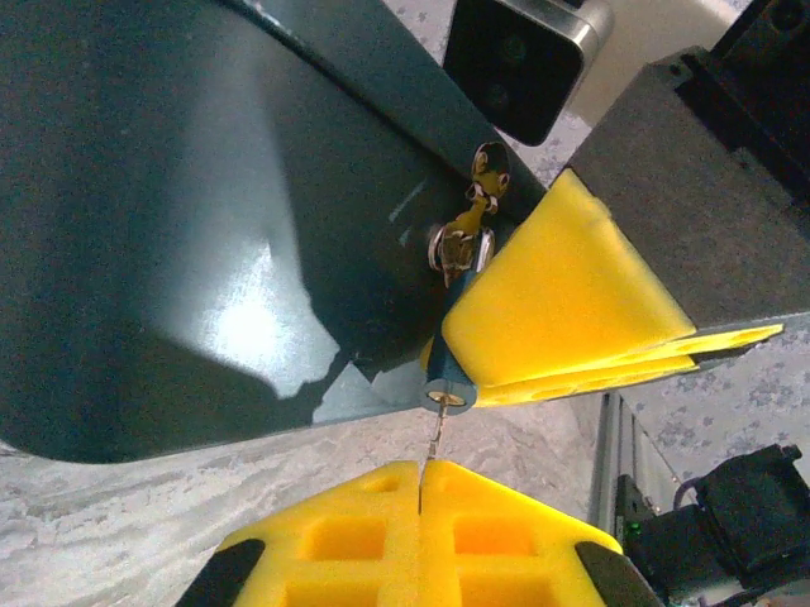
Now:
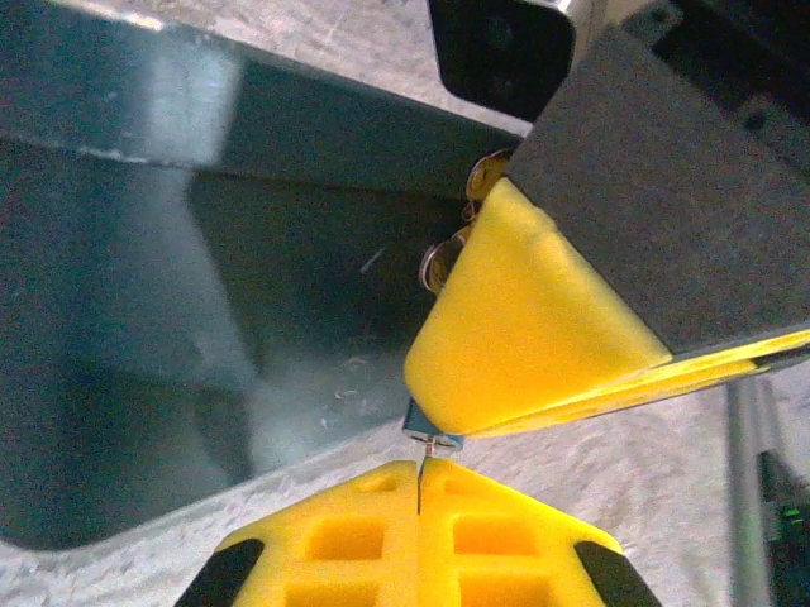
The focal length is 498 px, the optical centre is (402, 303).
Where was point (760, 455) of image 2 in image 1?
[618, 478]
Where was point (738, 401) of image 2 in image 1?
[610, 430]
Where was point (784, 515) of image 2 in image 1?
[629, 527]
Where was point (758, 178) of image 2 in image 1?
moved
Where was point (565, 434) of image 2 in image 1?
[464, 444]
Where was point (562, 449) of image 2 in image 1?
[461, 456]
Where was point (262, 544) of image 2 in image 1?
on the gripper
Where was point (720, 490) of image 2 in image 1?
[583, 503]
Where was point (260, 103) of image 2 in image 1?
moved
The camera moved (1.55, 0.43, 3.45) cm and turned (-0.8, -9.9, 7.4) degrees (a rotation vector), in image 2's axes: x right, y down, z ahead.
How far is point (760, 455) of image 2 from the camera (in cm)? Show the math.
In image 1: (618, 478)
Lens distortion: small
Corrected for the turn = (618, 478) rotated by (0.8, 9.9, -7.4) degrees = (752, 450)
Disparity in x = 752 − 760 = -8 px, too small to triangulate
Depth ≈ 42.3 cm
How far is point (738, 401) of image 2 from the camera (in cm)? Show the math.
In image 1: (610, 430)
Lens distortion: small
Corrected for the turn = (610, 430) rotated by (0.8, 9.9, -7.4) degrees = (735, 398)
Disparity in x = 735 − 738 = -3 px, too small to triangulate
Depth ≈ 50.2 cm
